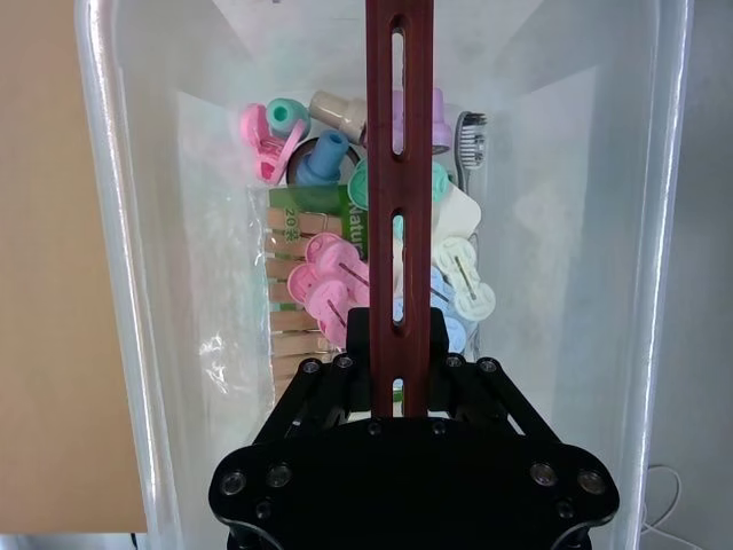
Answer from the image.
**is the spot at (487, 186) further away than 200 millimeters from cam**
Yes

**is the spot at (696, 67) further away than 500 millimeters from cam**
Yes

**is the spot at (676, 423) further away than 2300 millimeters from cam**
No

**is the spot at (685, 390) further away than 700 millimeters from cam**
Yes

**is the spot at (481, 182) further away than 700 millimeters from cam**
No

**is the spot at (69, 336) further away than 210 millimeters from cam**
Yes

